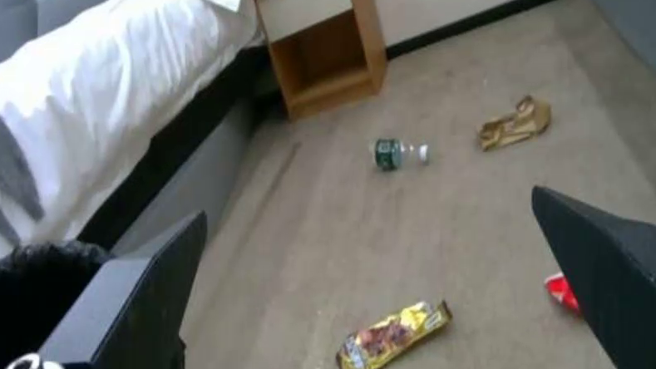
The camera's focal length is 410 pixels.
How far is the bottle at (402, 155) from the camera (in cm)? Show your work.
Physical span ≈ 15.3 cm
Opposite edges: (373, 154), (429, 157)
Span in the image = √((429 − 373)² + (157 − 154)²) = 56 px
Distance from the camera = focal length × physical span / span in the image = 410 × 15.3 / 56 = 112.0 cm
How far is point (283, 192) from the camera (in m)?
1.326
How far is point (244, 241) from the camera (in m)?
1.182
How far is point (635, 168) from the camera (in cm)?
79.8
